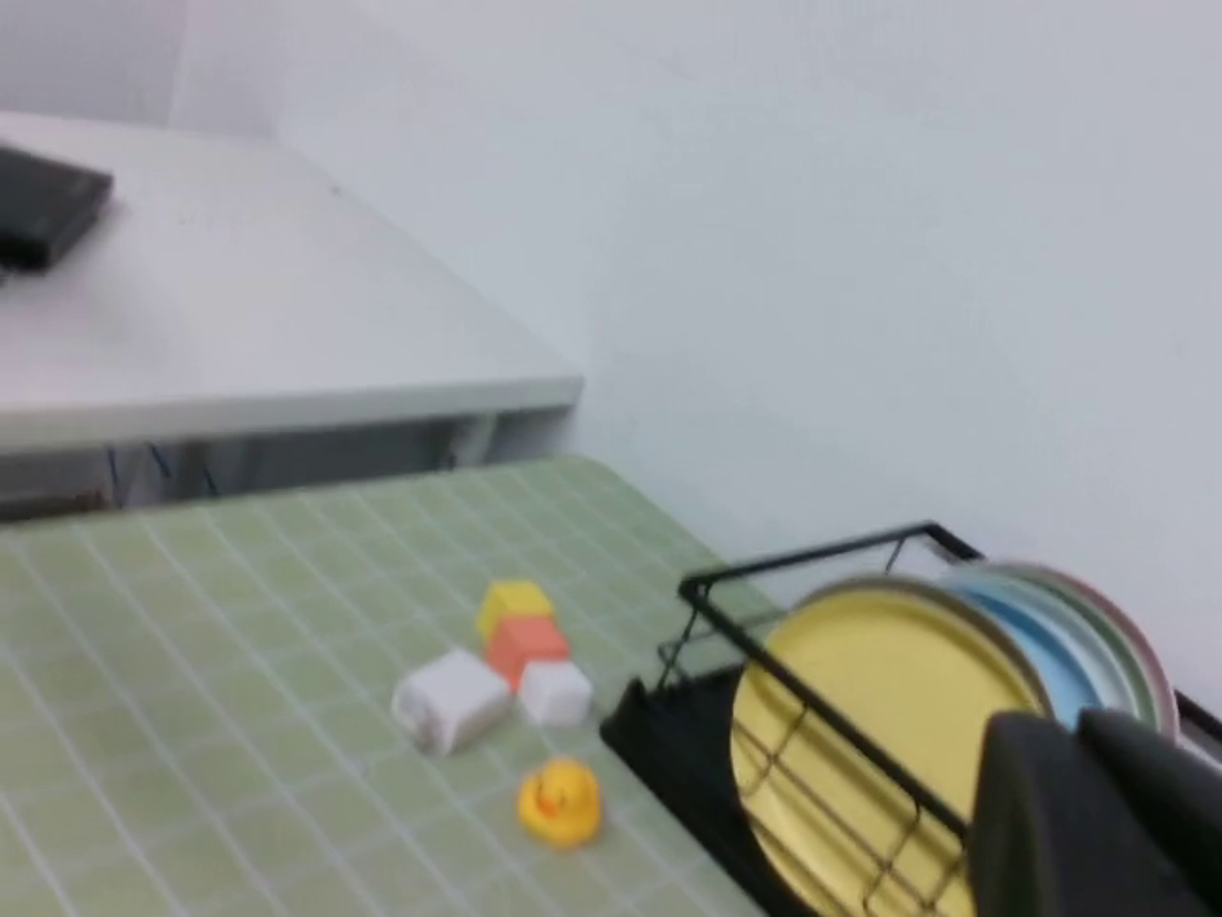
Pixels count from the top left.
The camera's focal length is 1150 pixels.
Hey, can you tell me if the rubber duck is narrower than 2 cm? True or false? False.
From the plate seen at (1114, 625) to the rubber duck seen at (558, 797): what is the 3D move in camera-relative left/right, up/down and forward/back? Left 29.1 cm / down 9.3 cm / forward 0.6 cm.
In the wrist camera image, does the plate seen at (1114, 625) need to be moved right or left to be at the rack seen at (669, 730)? Left.
